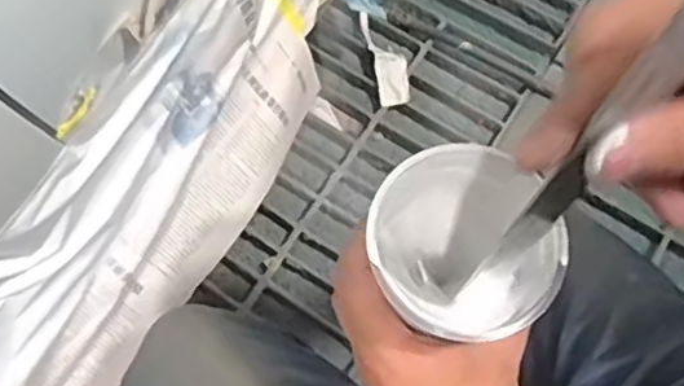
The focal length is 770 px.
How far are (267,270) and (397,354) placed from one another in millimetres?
522

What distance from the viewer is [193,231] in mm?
764

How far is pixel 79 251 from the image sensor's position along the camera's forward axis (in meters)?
0.642

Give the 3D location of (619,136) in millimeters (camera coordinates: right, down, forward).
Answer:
(80, -16, 223)

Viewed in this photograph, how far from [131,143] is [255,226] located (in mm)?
294

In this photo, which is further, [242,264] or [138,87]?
[242,264]

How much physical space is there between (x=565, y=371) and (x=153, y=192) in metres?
0.378

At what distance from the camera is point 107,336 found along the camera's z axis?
0.730 m

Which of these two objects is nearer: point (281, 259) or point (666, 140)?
point (666, 140)

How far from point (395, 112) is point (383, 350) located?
0.598 meters

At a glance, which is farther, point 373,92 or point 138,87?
point 373,92

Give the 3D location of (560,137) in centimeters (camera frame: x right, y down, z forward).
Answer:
(6.3, -1.6, 22.3)

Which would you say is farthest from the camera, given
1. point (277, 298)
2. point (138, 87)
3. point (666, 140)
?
point (277, 298)

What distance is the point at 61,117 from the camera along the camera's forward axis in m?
0.499

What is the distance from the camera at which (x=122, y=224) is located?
0.677 metres

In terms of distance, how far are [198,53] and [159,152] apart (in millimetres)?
94

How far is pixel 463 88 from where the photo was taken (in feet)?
3.121

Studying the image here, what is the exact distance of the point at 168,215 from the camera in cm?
73.0

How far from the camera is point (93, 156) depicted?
1.836 feet

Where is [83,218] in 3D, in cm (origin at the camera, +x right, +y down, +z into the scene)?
(-21.0, 2.0, 62.3)

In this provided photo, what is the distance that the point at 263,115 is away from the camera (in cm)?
76.9

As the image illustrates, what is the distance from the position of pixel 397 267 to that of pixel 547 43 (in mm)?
670

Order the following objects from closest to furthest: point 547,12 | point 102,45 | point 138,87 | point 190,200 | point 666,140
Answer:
point 666,140, point 102,45, point 138,87, point 190,200, point 547,12
